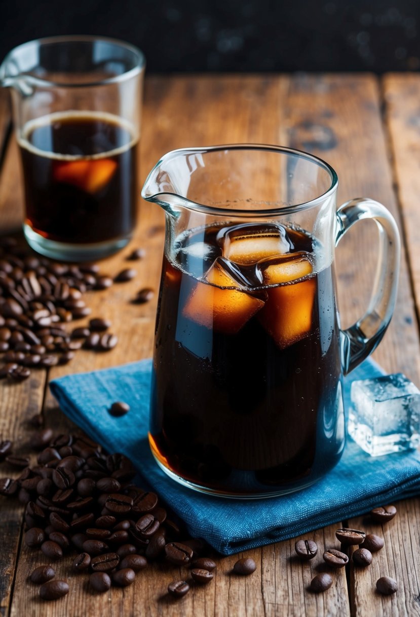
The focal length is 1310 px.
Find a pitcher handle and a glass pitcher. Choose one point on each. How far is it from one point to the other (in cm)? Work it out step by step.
Pitcher handle: pixel (382, 281), depth ≈ 59.7 cm
Glass pitcher: pixel (255, 317), depth ≈ 53.8 cm
Difference in the image plane ≈ 6.2 cm
Depth difference = 59.7 - 53.8 = 5.9 cm
Total distance = √(difference in the image plane² + depth difference²) = √(6.2² + 5.9²) = 8.6 cm
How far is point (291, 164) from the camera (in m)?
0.58
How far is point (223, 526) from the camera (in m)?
0.56
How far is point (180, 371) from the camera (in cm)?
56.2
